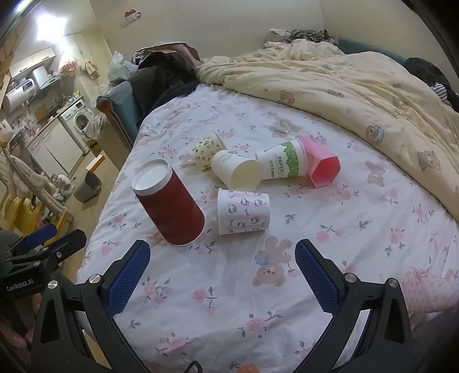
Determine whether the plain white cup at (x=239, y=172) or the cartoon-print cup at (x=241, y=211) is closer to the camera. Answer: the cartoon-print cup
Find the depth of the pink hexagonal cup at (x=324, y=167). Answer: 26.1 cm
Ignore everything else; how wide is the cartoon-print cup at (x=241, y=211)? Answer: 7.0 cm
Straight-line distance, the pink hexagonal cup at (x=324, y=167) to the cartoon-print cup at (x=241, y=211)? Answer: 16.4 cm
